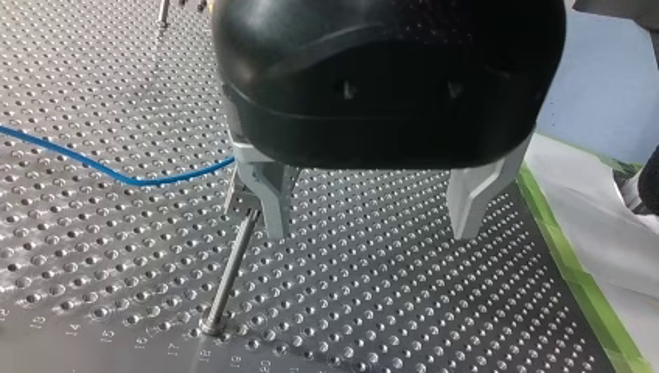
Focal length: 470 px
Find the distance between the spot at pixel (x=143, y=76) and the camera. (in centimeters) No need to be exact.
About 55 cm from the camera.

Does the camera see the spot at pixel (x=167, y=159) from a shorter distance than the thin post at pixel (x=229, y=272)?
No.

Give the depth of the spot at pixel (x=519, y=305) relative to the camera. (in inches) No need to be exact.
18 in from the camera.

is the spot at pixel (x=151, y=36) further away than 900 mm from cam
No.

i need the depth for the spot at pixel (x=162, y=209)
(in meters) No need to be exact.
The spot at pixel (x=162, y=209) sits about 0.40 m away.

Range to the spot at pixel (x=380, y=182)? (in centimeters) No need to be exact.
That's 56 cm.

